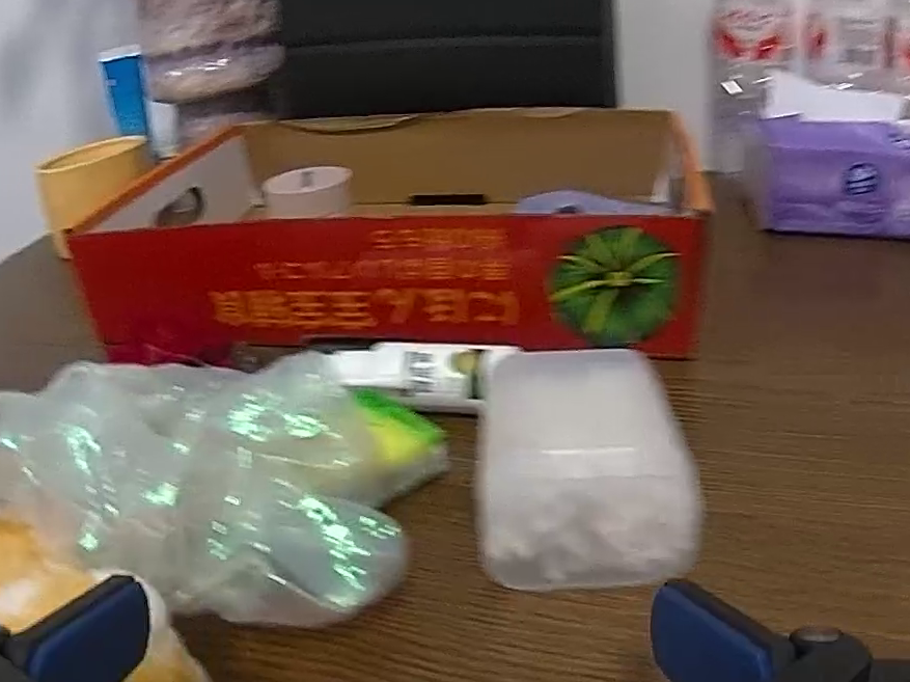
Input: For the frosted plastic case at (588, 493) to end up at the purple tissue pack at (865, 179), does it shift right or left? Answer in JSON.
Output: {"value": "right"}
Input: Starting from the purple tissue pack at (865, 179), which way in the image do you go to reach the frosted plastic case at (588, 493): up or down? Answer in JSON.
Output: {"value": "down"}
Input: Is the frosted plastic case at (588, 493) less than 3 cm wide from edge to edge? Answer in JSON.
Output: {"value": false}
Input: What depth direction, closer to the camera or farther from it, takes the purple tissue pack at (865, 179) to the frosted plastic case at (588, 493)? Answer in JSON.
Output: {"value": "closer"}
